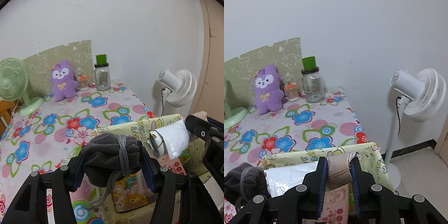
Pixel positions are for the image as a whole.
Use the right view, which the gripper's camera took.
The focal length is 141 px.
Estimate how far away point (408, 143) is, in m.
1.085
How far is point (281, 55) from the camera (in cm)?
55.5
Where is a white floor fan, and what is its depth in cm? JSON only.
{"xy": [419, 95], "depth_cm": 56.6}
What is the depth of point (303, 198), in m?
0.071
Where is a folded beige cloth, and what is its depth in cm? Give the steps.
Pixel: (339, 167)
Edges: (342, 185), (342, 153)
Apparent size = 185 - 153 = 32 px
True size ≈ 2.7 cm
Distance from the camera = focal length * true size / apparent size = 141 * 2.7 / 32 = 11.9 cm
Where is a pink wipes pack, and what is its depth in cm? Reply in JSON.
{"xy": [336, 213], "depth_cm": 15.3}
